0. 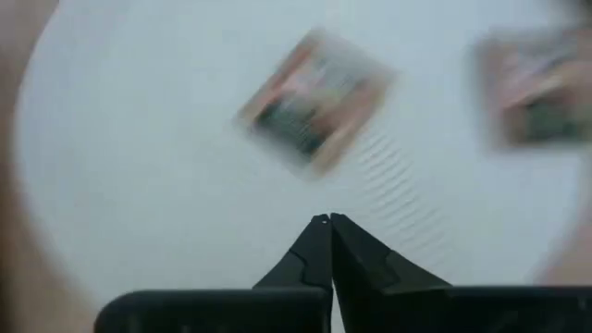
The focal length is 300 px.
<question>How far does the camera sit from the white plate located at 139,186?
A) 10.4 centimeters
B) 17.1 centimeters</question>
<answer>B</answer>
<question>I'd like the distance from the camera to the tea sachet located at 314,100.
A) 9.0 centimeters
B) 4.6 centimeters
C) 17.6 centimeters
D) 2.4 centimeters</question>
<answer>C</answer>
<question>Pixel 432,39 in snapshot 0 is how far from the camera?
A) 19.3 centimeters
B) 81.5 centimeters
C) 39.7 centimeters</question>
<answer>A</answer>
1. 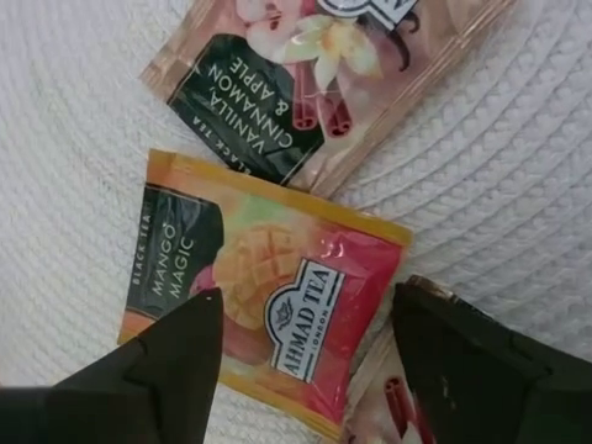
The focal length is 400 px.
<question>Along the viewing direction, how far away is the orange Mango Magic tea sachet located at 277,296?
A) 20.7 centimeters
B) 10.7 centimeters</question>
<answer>B</answer>
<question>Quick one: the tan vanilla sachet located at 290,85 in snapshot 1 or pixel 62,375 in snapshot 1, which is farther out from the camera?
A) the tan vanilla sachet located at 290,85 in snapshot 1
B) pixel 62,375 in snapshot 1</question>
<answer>B</answer>
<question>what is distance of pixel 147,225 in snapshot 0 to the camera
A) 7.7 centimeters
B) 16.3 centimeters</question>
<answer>B</answer>
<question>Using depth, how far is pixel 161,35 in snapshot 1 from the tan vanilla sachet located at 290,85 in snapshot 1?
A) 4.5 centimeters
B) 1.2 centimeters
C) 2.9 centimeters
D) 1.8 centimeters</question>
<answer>A</answer>
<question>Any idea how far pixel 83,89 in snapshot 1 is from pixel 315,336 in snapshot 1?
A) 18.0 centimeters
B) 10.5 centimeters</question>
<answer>B</answer>
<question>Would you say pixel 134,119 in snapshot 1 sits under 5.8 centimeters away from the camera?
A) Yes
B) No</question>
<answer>B</answer>
